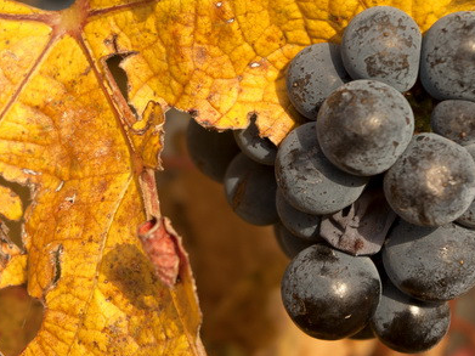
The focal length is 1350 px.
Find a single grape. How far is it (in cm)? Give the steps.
Location: (329, 292)
Edges: (282, 281), (377, 301)
Size in pixels = sqrt((377 - 282)^2 + (301 - 281)^2) = 97 px
True size: about 1.4 cm
Distance from the camera = focal length * true size / size in pixels = 1350 * 1.4 / 97 = 19.5 cm
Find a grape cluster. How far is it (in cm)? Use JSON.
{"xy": [388, 170], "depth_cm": 18.2}
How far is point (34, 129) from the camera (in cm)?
20.5
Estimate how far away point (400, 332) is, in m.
0.192
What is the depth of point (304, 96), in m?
0.189
